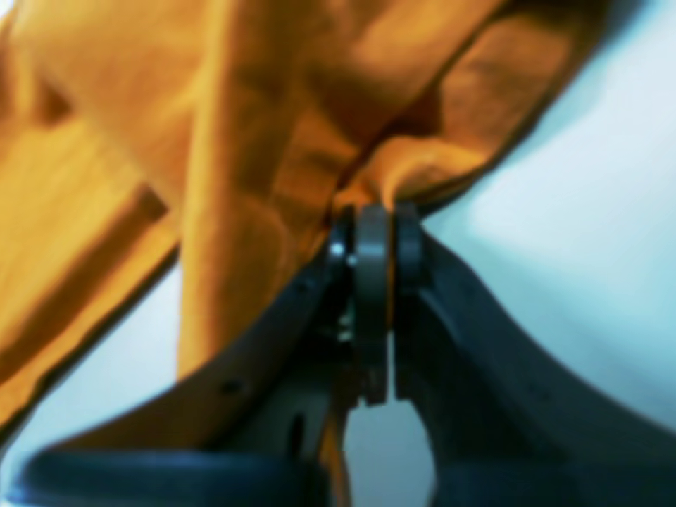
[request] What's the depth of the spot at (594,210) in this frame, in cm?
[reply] The spot at (594,210) sits about 9.9 cm away.
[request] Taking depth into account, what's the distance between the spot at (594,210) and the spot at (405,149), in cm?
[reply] Straight line: 5.7 cm.
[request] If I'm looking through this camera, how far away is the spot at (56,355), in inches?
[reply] 7.3 in or so.
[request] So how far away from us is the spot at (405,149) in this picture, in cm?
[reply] Roughly 12.0 cm.
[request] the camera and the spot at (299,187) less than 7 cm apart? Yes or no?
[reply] no
